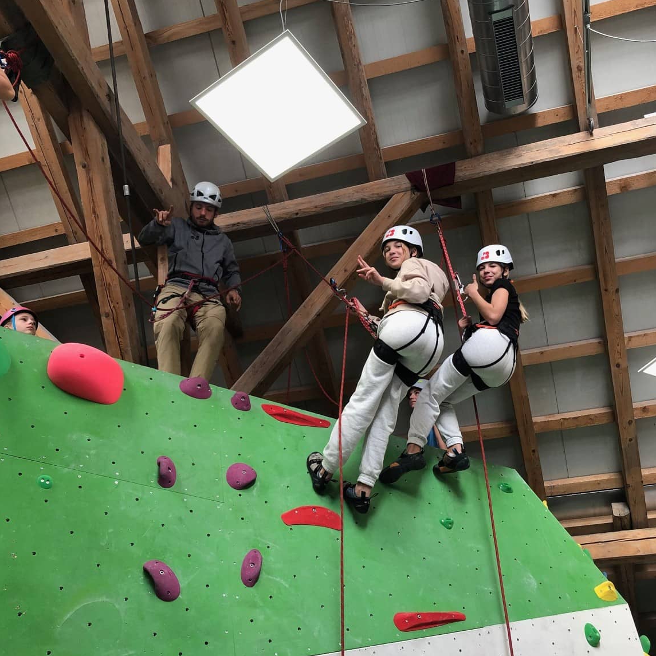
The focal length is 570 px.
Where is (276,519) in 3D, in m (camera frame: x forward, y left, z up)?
(2.13, 0.19, -0.71)

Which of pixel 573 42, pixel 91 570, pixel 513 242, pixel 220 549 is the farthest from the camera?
pixel 513 242

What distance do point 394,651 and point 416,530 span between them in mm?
510

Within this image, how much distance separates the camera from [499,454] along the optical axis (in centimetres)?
481

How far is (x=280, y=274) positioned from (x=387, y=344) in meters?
2.18

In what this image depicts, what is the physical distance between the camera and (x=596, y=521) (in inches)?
190

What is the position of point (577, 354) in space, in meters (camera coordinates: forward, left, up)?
(4.32, -1.88, -0.20)

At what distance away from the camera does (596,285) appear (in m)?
4.21

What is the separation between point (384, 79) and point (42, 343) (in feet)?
9.64

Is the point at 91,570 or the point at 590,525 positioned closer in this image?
the point at 91,570

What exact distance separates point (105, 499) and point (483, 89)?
10.2ft

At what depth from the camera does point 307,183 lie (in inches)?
166

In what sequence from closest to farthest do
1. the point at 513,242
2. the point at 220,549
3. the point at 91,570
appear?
the point at 91,570 < the point at 220,549 < the point at 513,242

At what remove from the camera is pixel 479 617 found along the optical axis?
223cm

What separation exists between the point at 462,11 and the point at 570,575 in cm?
341

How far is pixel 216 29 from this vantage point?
3794mm

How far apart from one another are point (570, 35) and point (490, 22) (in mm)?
753

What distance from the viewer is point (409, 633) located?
2065 mm

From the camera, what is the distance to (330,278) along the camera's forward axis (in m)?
3.45

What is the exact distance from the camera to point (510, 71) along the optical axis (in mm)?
3290

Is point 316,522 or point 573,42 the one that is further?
point 573,42

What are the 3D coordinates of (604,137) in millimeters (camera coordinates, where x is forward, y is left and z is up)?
(3510, -1692, 1166)

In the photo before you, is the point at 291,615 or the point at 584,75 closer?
the point at 291,615
